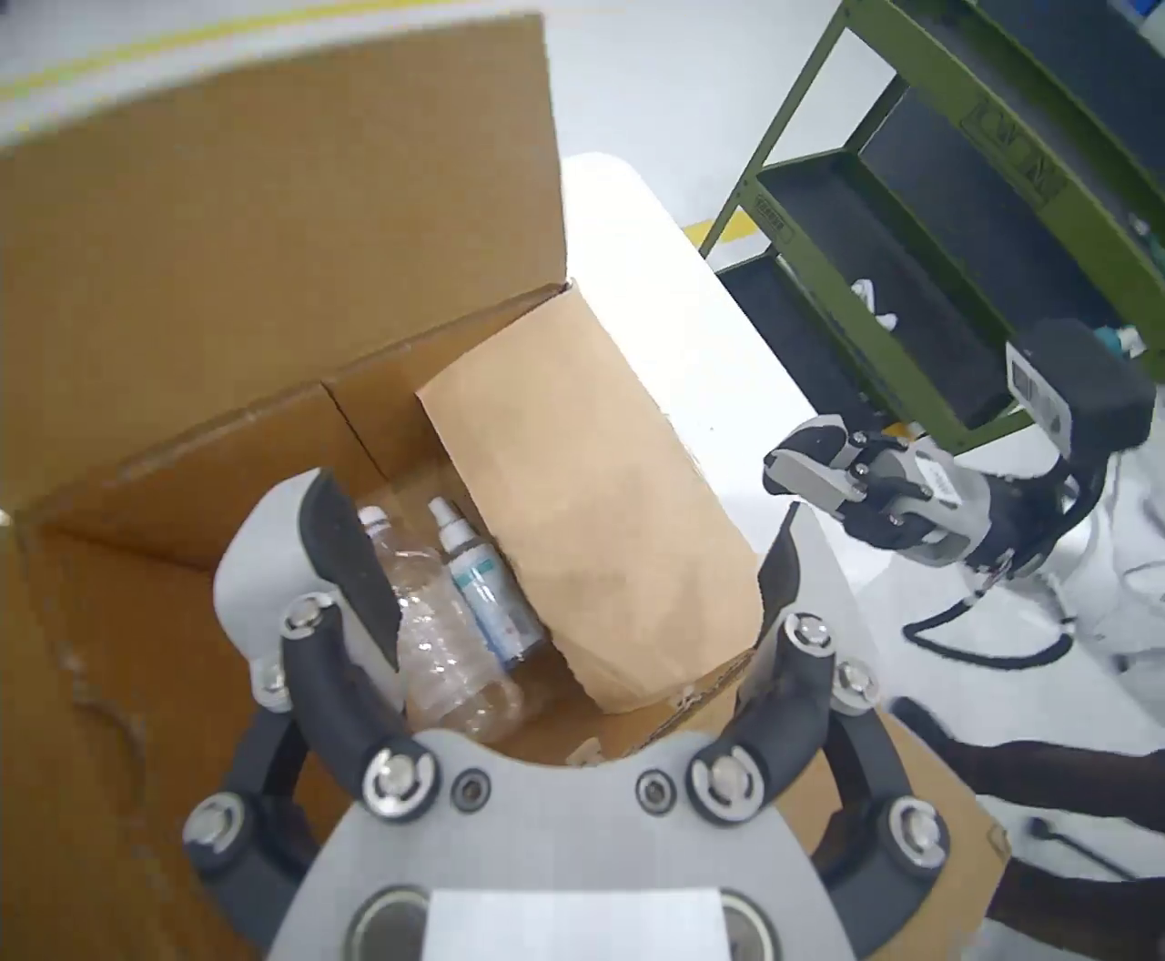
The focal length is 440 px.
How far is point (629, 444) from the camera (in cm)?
25.1
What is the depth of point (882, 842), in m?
0.063
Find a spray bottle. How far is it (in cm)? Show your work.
Position in the image: (483, 593)
Edge pixels: (433, 498), (527, 655)
Span in the image = sqrt((527 - 433)^2 + (655 - 498)^2) = 183 px
Actual span: about 13.7 cm
Depth = focal length * actual span / span in the image = 440 * 13.7 / 183 = 32.9 cm
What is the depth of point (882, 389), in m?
1.119
